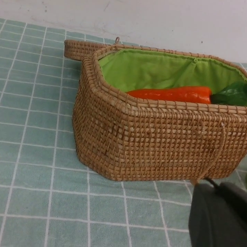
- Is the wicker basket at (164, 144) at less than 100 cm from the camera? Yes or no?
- yes
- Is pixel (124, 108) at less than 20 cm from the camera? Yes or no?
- no
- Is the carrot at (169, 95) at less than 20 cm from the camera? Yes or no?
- no
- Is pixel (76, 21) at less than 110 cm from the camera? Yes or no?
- yes
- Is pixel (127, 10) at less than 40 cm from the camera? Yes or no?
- no
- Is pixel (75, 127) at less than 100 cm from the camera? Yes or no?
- yes
